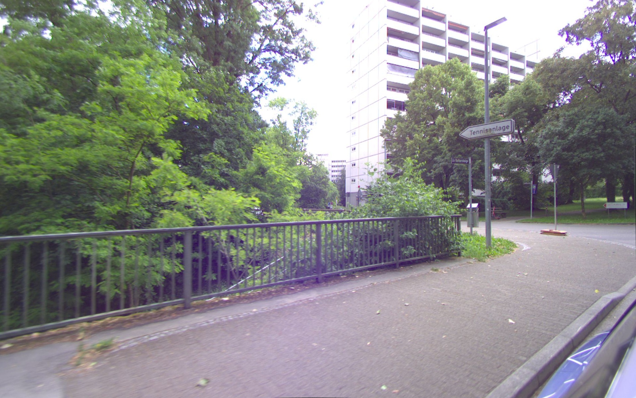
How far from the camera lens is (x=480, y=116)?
1128 inches

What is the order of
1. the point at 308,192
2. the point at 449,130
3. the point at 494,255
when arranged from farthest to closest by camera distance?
the point at 308,192
the point at 449,130
the point at 494,255

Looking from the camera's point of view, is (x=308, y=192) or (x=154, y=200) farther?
(x=308, y=192)

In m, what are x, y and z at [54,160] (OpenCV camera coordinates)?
(-6.21, -0.80, 7.89)

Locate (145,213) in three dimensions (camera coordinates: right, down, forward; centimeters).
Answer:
(-530, 55, 1036)

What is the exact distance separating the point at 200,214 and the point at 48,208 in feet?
27.3

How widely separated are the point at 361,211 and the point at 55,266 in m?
9.59

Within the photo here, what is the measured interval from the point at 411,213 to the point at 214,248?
7840 mm

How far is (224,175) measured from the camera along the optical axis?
1389 cm

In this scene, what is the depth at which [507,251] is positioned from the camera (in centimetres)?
833

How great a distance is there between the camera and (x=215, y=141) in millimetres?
14064

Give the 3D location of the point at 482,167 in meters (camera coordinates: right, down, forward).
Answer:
(14.53, -2.30, 28.35)

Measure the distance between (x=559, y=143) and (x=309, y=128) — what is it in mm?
28374

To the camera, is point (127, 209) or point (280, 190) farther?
point (280, 190)

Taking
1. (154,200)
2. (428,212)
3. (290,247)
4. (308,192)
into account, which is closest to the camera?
(428,212)

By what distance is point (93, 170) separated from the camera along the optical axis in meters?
9.83

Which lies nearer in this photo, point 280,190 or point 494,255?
point 494,255

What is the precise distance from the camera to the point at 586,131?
21957 millimetres

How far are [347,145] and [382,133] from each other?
17734 mm

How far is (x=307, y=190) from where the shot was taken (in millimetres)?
78565

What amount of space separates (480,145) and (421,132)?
607 centimetres

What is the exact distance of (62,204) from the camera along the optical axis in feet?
31.0

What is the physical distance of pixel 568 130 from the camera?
24.1m
